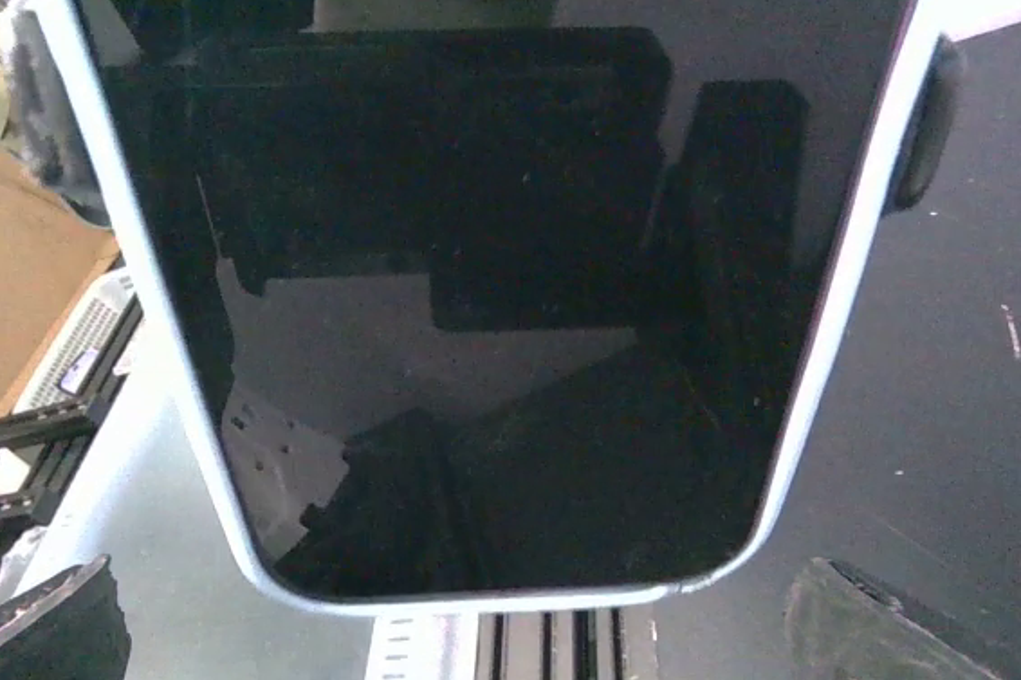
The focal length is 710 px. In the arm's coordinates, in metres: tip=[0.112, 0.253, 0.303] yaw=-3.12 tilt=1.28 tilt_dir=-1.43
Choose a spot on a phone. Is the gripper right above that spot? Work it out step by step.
Phone: at (498, 293)
Where the gripper would land: (483, 631)
Error right in the picture: about 0.019 m
Error up in the picture: about 0.017 m
Picture right, in the arm's axes = (cos(yaw), sin(yaw)) = (cos(-3.12), sin(-3.12)) = (-1.000, -0.022)
Picture up, in the arm's axes = (-sin(yaw), cos(yaw)) = (0.022, -1.000)
Move = error right * picture right + error up * picture up = 0.019 * (-1.000, -0.022) + 0.017 * (0.022, -1.000) = (-0.019, -0.017) m
Target = tip + move = (0.112, 0.253) + (-0.019, -0.017) = (0.093, 0.236) m
Length of the move = sqrt((-0.019)^2 + (-0.017)^2) = 0.025 m
Lined up (within 0.02 m)? 0.025 >= 0.02, so no
